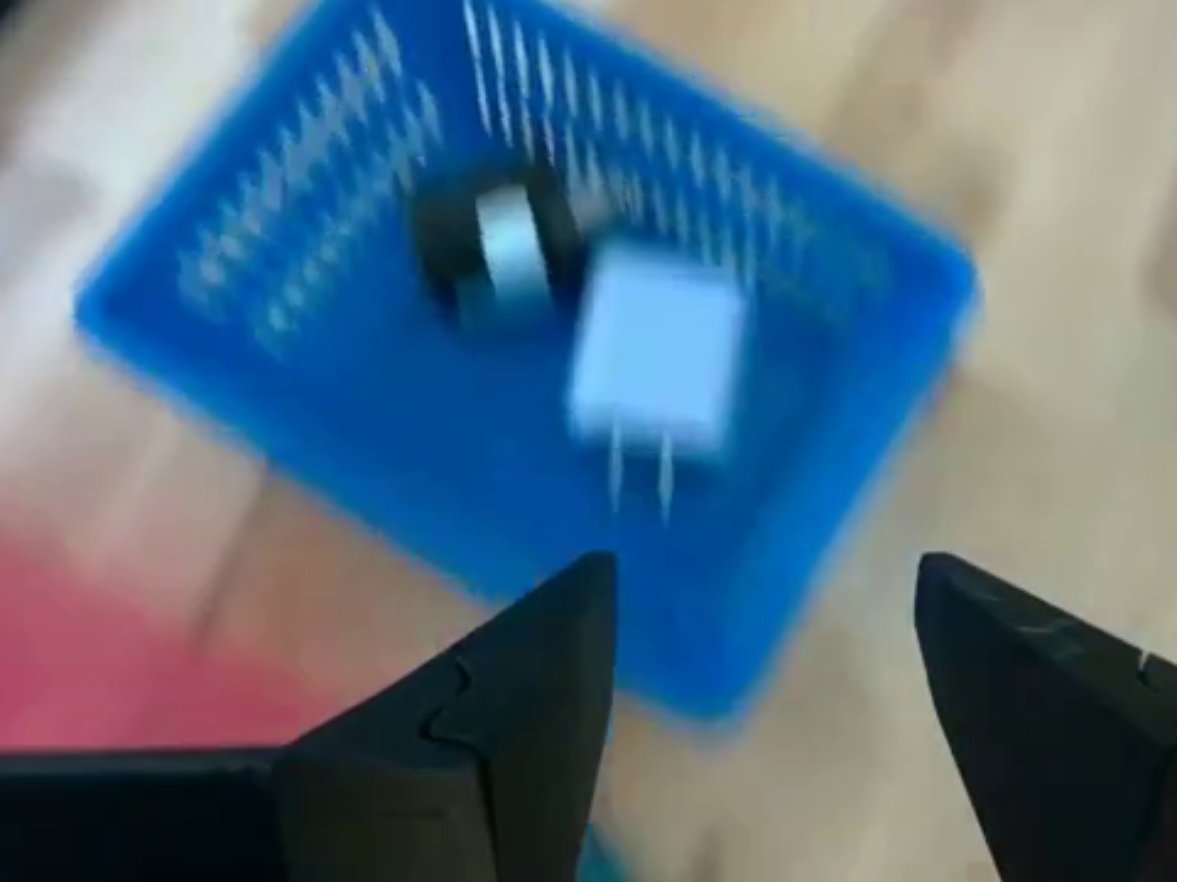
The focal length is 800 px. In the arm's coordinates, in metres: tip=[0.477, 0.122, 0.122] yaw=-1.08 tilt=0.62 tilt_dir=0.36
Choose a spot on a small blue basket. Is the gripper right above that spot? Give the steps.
Small blue basket: at (253, 297)
Going straight down, the gripper lands at: (699, 617)
Error right in the image ≈ -0.113 m
Error up in the image ≈ 0.074 m
Image right, in the arm's axes = (cos(yaw), sin(yaw)) = (cos(-1.08), sin(-1.08)) = (0.471, -0.882)
Image up, in the arm's axes = (-sin(yaw), cos(yaw)) = (0.882, 0.471)
Move = error right × image right + error up × image up = -0.113 × (0.471, -0.882) + 0.074 × (0.882, 0.471) = (0.012, 0.135) m
New position = tip + move = (0.477, 0.122) + (0.012, 0.135) = (0.489, 0.257) m
Distance to move = √(0.012² + 0.135²) = 0.136 m
Lined up (within 0.02 m)? 0.136 ≥ 0.02, so no
